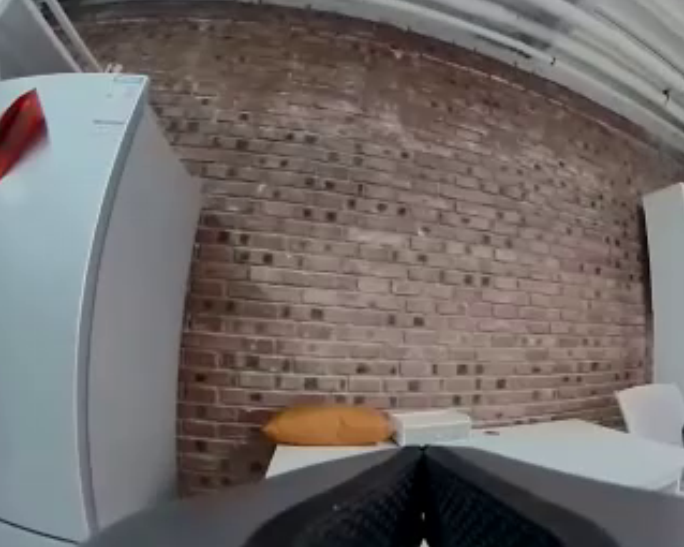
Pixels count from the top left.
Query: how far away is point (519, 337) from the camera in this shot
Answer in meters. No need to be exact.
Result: Approx. 1.19 m
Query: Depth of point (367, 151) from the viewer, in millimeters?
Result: Approx. 1268 mm
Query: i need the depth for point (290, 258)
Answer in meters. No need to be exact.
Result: Approx. 1.16 m
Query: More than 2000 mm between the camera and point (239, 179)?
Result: Nope
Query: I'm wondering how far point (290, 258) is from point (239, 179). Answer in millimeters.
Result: Approx. 355 mm
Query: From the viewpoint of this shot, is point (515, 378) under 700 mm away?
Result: Nope
